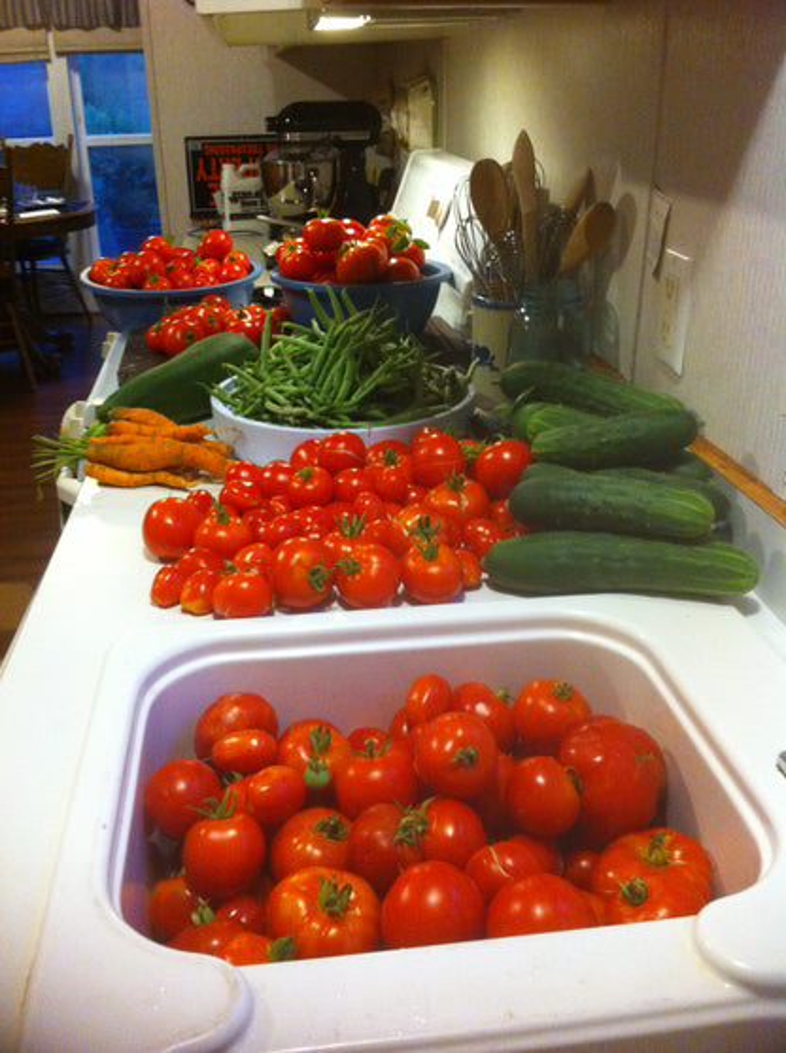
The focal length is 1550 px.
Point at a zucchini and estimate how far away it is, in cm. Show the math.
Location: (618, 566)
Opposite edges: (484, 560), (758, 571)
Apparent span = √((758 - 484)² + (571 - 560)²) = 274 px
Real span ≈ 24.9 cm
Depth = focal length × real span / apparent span = 1550 × 24.9 / 274 = 140.9 cm
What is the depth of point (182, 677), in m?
1.354
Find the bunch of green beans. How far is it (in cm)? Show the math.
Location: (341, 373)
Opposite edges: (212, 388), (467, 373)
Apparent span = √((467 - 212)² + (388 - 373)²) = 255 px
Real span ≈ 29.6 cm
Depth = focal length × real span / apparent span = 1550 × 29.6 / 255 = 179.9 cm
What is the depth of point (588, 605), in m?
1.401
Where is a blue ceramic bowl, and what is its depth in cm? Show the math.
Location: (163, 301)
Opposite edges: (99, 307), (252, 288)
Apparent span = √((252 - 99)² + (307 - 288)²) = 154 px
Real span ≈ 23.0 cm
Depth = focal length × real span / apparent span = 1550 × 23.0 / 154 = 231.5 cm
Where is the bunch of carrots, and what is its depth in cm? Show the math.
Location: (136, 452)
Opposite edges: (34, 452), (231, 452)
Apparent span = 231 - 34 = 197 px
Real span ≈ 22.3 cm
Depth = focal length × real span / apparent span = 1550 × 22.3 / 197 = 175.5 cm
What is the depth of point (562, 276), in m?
1.821
